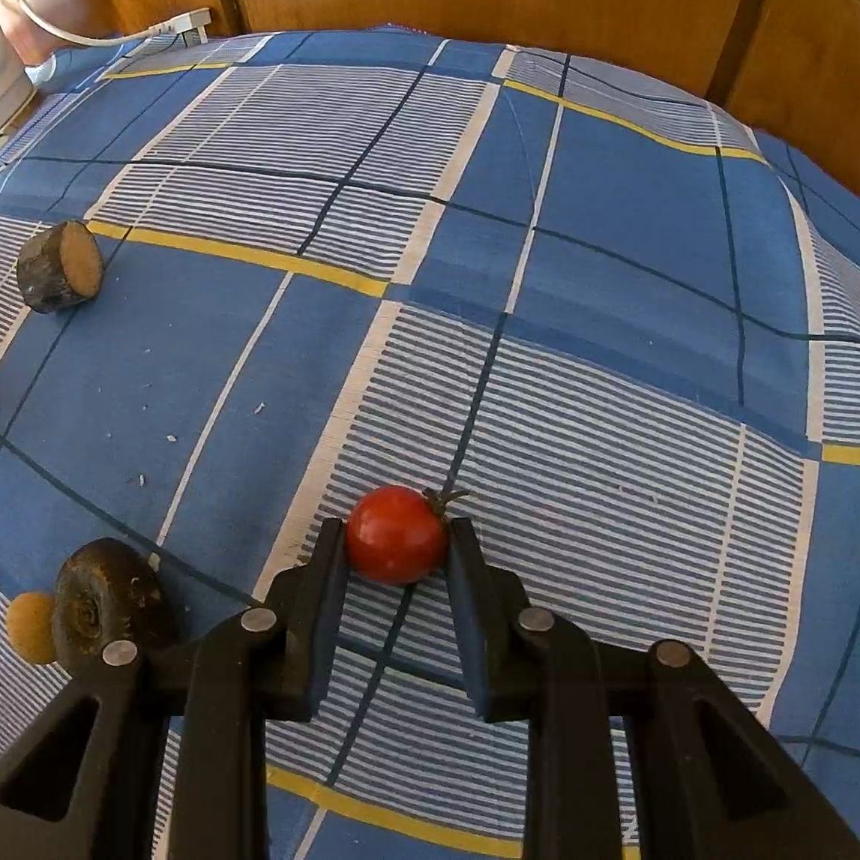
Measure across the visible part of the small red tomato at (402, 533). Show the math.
Real span ≈ 2.5 cm
Endpoints: (397, 584), (407, 488)
Span in the image = sqrt((407 - 397)^2 + (584 - 488)^2) = 97 px
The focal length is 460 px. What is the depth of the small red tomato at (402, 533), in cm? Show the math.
Distance from the camera = focal length * real span / span in the image = 460 * 2.5 / 97 = 11.9 cm
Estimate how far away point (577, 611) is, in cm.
11.4
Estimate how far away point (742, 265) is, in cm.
15.4
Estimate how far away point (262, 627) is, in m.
0.08
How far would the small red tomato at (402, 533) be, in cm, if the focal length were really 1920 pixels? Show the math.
Distance from the camera = focal length * real span / span in the image = 1920 * 2.5 / 97 = 49.5 cm
